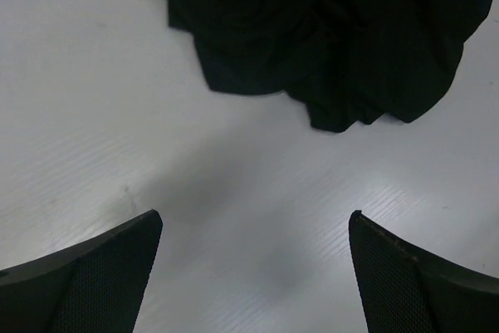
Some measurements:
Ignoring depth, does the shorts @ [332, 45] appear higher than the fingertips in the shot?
yes
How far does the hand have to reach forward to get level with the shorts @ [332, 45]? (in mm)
160 mm
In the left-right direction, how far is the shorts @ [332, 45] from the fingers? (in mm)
right 56 mm
